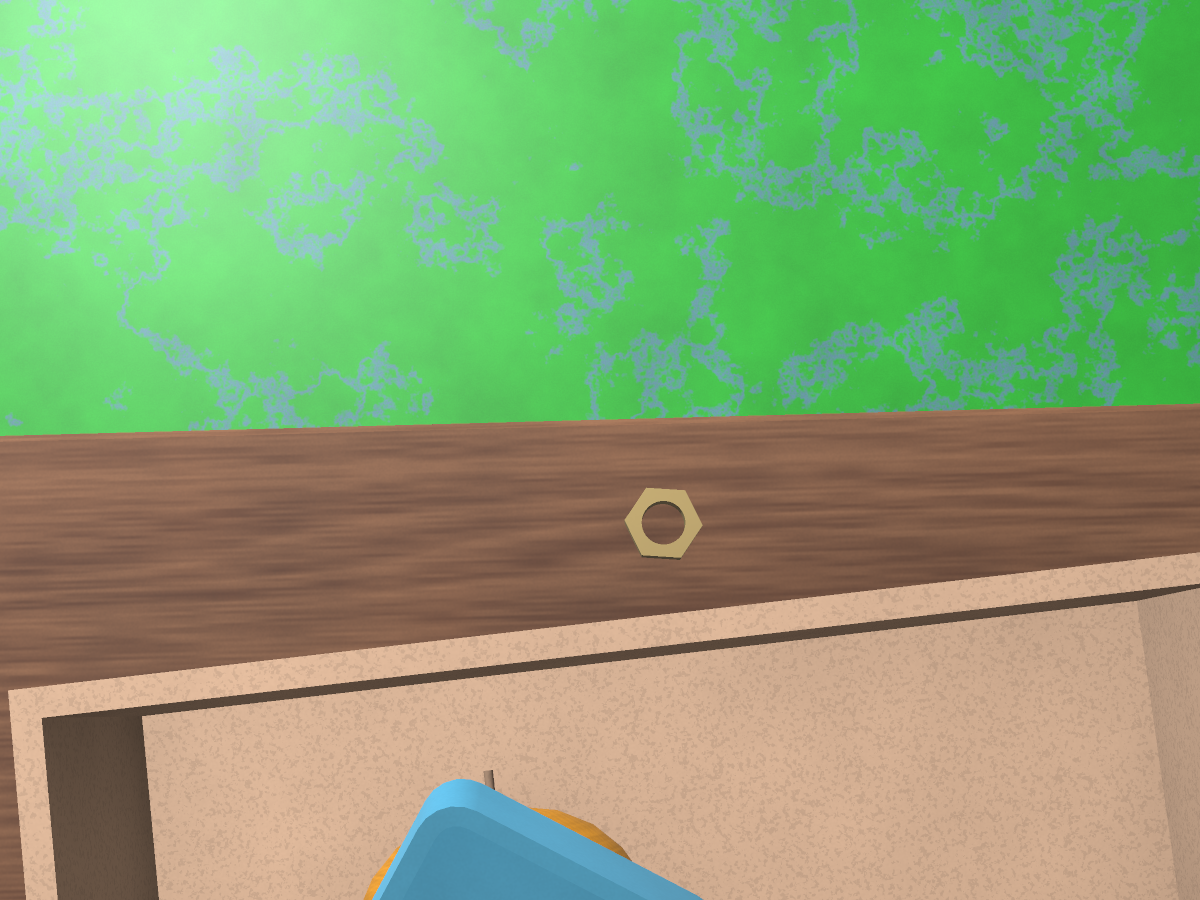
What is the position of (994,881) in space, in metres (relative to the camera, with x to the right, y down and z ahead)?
(0.111, 0.122, 0.656)

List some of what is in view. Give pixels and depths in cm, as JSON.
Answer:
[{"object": "nut", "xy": [670, 499], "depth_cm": 66.1}]

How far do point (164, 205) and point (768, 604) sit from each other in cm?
91.5

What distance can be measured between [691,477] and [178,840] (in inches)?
7.03

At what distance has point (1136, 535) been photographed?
2.197 feet

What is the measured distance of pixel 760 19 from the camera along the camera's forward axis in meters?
1.403

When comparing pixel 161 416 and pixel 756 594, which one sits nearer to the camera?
pixel 756 594

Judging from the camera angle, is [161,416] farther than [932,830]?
Yes

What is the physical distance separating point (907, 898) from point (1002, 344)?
0.764 meters

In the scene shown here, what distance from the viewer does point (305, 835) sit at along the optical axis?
659 millimetres

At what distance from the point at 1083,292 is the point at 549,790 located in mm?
807

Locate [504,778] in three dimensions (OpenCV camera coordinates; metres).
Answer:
(-0.027, 0.093, 0.660)

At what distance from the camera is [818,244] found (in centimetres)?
138.8

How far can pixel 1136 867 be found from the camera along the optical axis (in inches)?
25.84

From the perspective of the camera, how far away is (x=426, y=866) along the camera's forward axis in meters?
0.567

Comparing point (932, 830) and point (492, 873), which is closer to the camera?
point (492, 873)

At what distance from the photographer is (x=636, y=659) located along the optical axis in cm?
66.4

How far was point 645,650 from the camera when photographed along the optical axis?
1.882 ft
